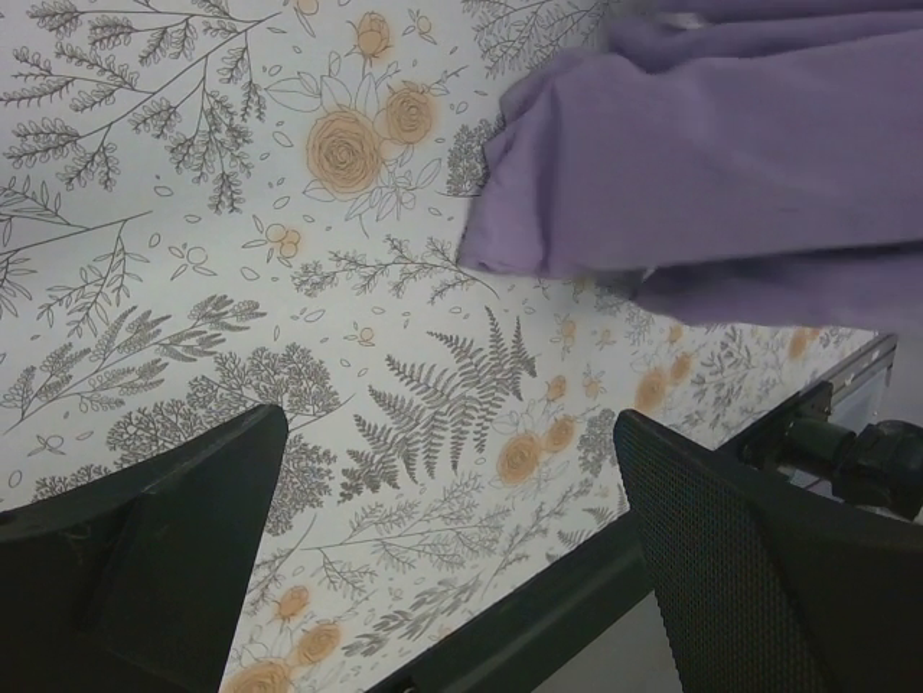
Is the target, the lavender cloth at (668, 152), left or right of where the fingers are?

Right

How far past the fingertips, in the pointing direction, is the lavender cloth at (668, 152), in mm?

Approximately 158 millimetres

